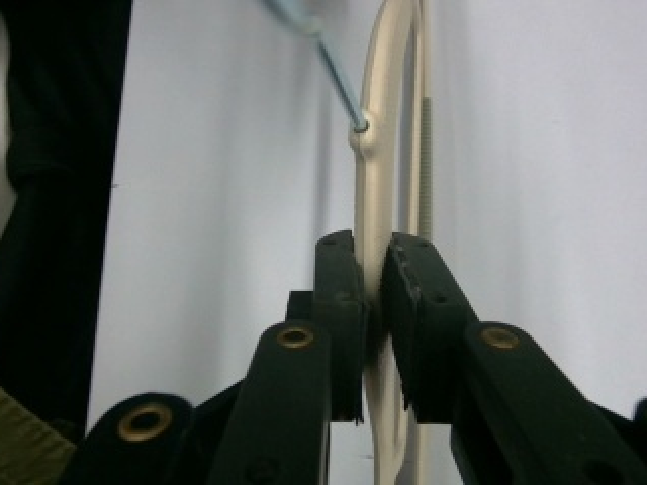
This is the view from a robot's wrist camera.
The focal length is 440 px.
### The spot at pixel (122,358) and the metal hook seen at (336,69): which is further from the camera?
The metal hook seen at (336,69)

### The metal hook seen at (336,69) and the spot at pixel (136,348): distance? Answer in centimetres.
Around 16.5 cm

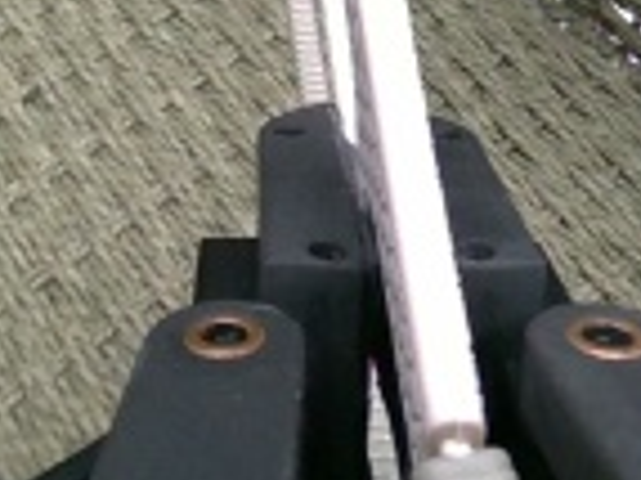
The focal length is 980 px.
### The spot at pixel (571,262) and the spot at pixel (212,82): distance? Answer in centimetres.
Around 11.3 cm

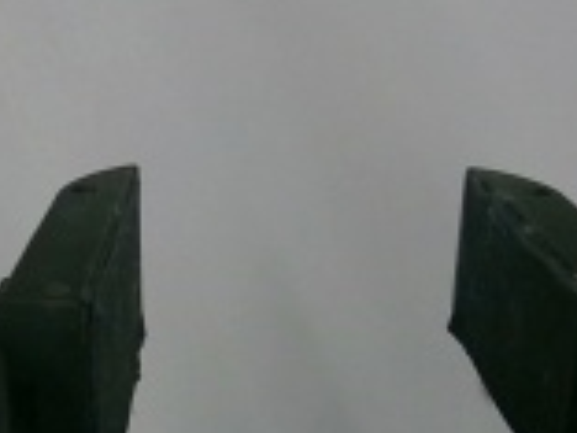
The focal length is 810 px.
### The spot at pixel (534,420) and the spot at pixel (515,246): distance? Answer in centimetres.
Around 1.8 cm

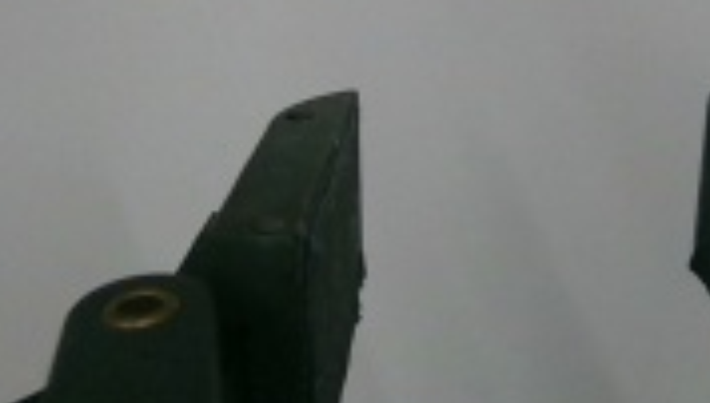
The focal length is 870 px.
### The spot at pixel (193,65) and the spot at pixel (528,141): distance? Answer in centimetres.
Around 8.6 cm

